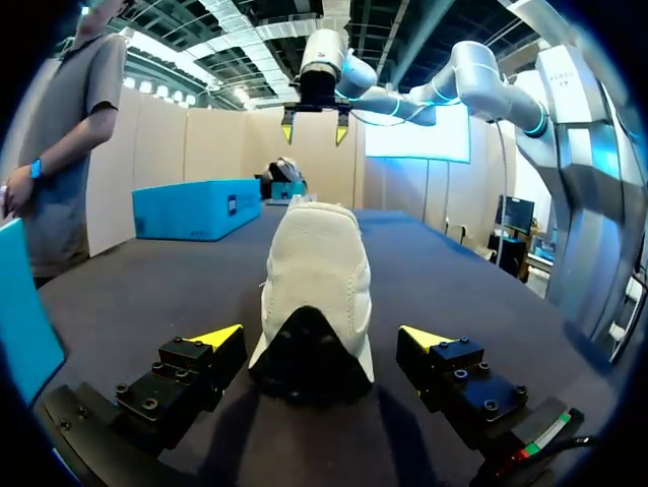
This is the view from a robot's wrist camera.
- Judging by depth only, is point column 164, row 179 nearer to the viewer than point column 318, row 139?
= Yes
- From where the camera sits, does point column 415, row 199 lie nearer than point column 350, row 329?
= No
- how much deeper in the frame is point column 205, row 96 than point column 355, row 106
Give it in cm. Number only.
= 391
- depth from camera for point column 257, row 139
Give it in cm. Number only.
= 249
